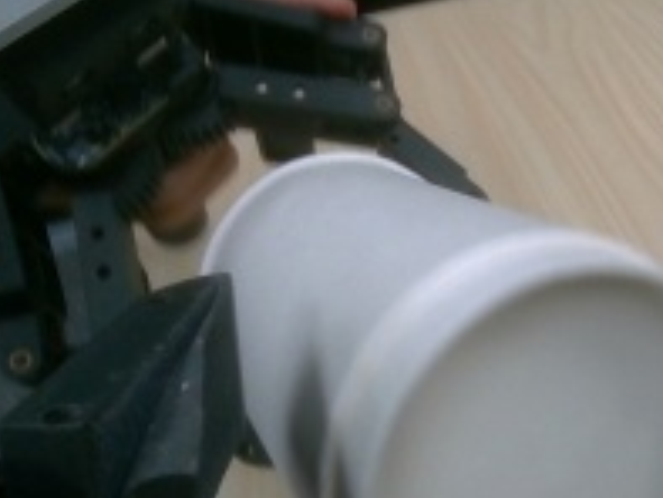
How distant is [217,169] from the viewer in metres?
0.239

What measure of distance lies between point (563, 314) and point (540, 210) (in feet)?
0.814

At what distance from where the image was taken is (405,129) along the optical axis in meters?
0.213

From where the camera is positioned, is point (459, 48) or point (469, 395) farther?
point (459, 48)

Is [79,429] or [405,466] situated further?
[405,466]

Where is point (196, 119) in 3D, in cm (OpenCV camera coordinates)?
(-3.4, -3.4, 20.0)

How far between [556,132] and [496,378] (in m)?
0.295

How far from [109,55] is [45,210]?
50 mm

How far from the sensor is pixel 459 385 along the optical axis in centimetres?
8.8

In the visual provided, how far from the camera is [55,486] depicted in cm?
6.5

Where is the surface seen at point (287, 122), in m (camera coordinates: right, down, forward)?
(-0.011, -0.034, 0.206)

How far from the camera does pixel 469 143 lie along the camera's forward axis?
0.367m

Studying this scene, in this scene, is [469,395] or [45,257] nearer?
[469,395]

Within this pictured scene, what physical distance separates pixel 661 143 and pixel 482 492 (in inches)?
11.66

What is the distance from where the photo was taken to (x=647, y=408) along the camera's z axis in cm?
9.5

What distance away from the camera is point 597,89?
14.77 inches

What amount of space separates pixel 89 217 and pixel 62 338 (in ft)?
0.105

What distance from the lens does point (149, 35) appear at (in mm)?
182

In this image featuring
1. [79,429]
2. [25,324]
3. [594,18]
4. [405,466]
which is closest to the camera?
[79,429]

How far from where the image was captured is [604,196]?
0.324m

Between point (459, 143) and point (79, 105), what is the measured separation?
0.222 m

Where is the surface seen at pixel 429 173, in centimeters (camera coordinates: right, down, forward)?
(2.8, -2.1, 20.7)

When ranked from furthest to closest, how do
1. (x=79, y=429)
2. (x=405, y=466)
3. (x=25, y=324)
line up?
(x=25, y=324), (x=405, y=466), (x=79, y=429)
